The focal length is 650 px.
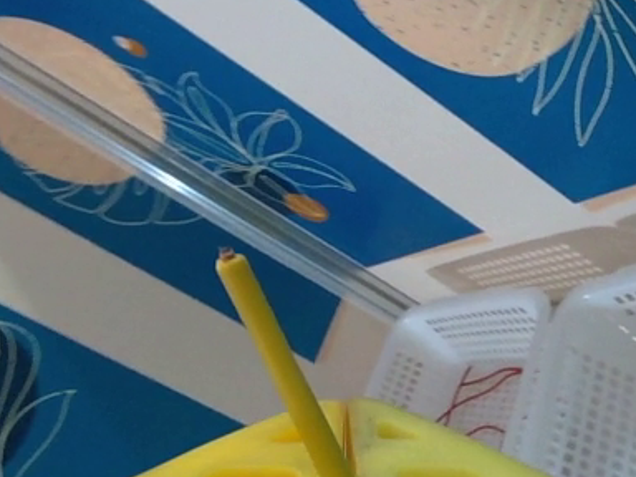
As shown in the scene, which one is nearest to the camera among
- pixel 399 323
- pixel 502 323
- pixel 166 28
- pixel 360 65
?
pixel 360 65

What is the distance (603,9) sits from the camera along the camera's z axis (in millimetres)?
379

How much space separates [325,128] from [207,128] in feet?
0.541

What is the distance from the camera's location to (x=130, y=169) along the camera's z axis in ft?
2.694

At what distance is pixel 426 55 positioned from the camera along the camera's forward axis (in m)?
0.479

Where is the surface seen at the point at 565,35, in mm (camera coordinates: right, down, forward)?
(161, -131, 409)

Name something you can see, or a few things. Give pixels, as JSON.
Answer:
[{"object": "yellow cable", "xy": [284, 383]}]

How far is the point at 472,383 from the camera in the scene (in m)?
0.760

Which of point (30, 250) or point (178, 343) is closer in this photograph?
point (30, 250)

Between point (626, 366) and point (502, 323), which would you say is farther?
point (502, 323)

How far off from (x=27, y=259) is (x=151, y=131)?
0.205 m

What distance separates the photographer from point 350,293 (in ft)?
2.989

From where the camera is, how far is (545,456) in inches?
19.68

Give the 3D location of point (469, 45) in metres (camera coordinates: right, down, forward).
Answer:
(0.108, -0.137, 0.453)

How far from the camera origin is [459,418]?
0.751 m

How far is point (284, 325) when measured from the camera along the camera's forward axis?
87.4cm

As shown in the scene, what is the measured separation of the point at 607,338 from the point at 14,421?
0.608 meters

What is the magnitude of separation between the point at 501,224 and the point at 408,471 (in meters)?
0.608
